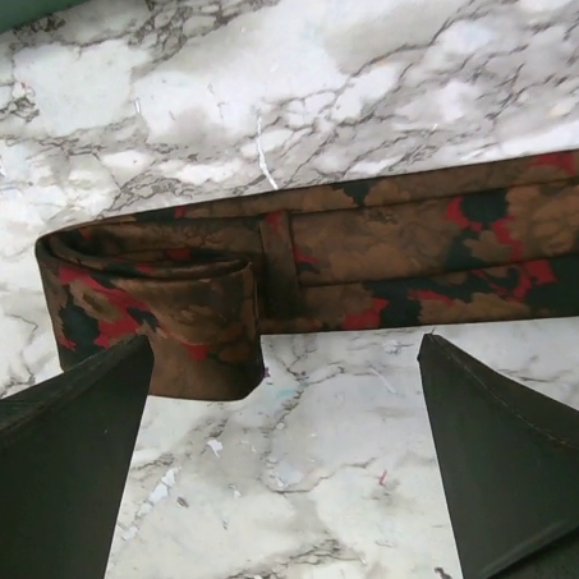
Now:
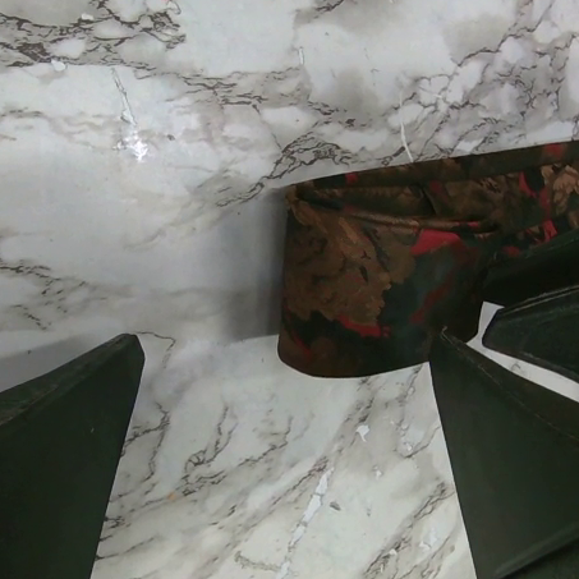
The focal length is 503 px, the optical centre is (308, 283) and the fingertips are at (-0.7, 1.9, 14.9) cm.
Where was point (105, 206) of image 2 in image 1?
out of view
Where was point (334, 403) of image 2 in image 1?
[179, 409]
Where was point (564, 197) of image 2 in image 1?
[564, 230]
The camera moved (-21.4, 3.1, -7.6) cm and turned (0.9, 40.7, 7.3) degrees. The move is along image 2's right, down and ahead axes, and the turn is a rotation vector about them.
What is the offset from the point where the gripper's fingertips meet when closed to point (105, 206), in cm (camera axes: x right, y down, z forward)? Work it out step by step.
Match in image 1: out of view, so can't triangulate
Estimated depth ≈ 15.8 cm
Right of the camera = (x - centre x) × depth / focal length = (105 - 308) × 15.8 / 503 = -6.4 cm
Down from the camera = (y - centre y) × depth / focal length = (206 - 283) × 15.8 / 503 = -2.4 cm
Offset = (right, down, depth) - fingertips = (-6.4, -2.4, 15.8) - (-0.7, 1.9, 14.9) = (-5.7, -4.3, 0.9) cm
Between the fingers? no
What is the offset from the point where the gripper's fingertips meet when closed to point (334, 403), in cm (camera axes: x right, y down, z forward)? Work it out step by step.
Match in image 1: (179, 409)
Lens distortion: small
Without the rotation = (179, 409) rotated by (-0.9, -40.7, -7.3) degrees = (-374, 564)
Shift in x = -374 - 334 = -708 px
Pixels from centre = -374 - 308 = -682 px
Depth = (focal length × move right - pixels from centre × move ahead) / shift = (503 × (-21.4) - (-682) × (-7.6)) / (-708) = (-10764.2 - 5183.2) / (-708) = -15947.4 / (-708) = 22.5 cm
Right of the camera = (x - centre x) × depth / focal length = (334 - 308) × 22.5 / 503 = 1.2 cm
Down from the camera = (y - centre y) × depth / focal length = (403 - 283) × 22.5 / 503 = 5.4 cm
Offset = (right, down, depth) - fingertips = (1.2, 5.4, 22.5) - (-0.7, 1.9, 14.9) = (1.9, 3.5, 7.6) cm
Between the fingers? no
